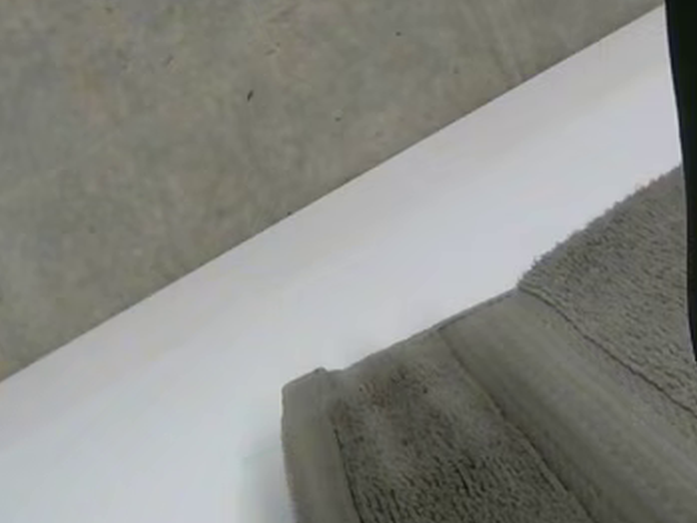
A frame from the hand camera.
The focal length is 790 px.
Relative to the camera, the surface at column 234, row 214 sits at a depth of 0.644 m.
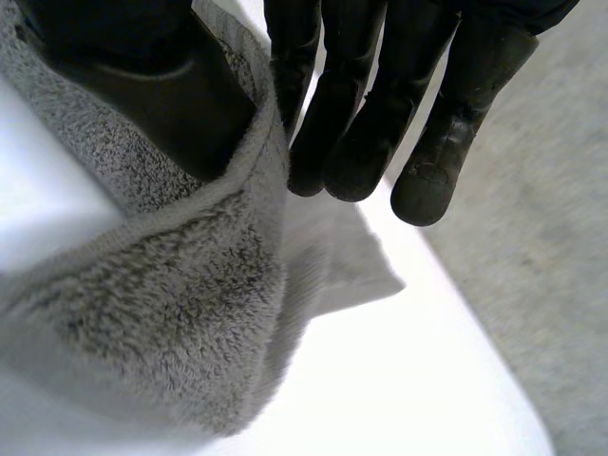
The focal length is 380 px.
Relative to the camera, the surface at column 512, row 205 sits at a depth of 0.531 m.
